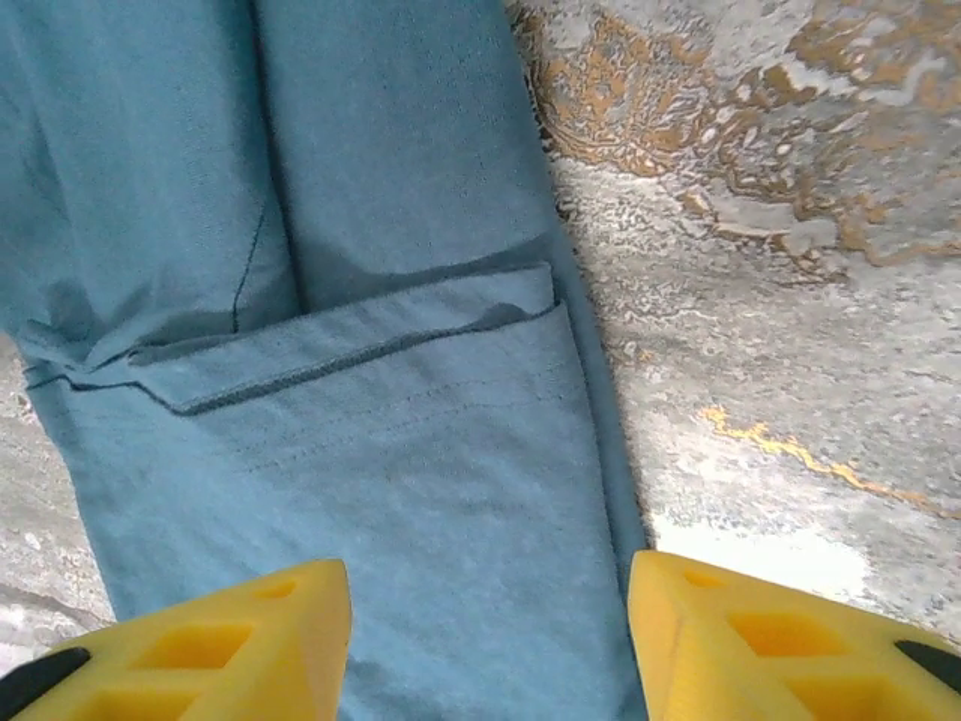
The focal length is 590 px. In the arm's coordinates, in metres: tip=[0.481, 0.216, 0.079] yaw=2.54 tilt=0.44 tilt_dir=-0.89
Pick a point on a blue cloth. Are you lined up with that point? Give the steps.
Blue cloth: pixel (295, 308)
Going straight down, the gripper lands at: (582, 438)
Offset right in the image ≈ -0.084 m
Offset up in the image ≈ 0.026 m
Image right, in the arm's axes = (cos(yaw), sin(yaw)) = (cos(2.54), sin(2.54)) = (-0.824, 0.566)
Image up, in the arm's axes = (-sin(yaw), cos(yaw)) = (-0.566, -0.824)
Move = offset right × image right + offset up × image up = -0.084 × (-0.824, 0.566) + 0.026 × (-0.566, -0.824) = (0.054, -0.069) m
Goal = tip + move = (0.481, 0.216) + (0.054, -0.069) = (0.535, 0.147) m
Length of the move = √(0.054² + (-0.069)²) = 0.088 m
Lined up (within 0.02 m)? 0.088 ≥ 0.02, so no
